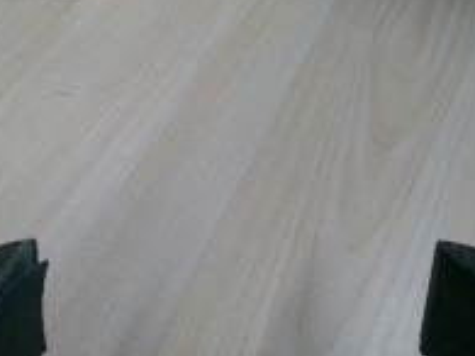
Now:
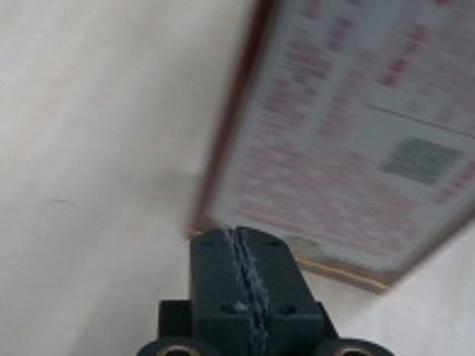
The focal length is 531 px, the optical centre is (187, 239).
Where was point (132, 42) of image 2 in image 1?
out of view
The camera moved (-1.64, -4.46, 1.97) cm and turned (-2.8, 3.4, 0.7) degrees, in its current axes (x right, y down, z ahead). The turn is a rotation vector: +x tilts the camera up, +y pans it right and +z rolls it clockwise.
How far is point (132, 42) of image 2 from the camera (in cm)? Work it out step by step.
Match in image 1: out of view, so can't triangulate
Depth ≈ 18.3 cm
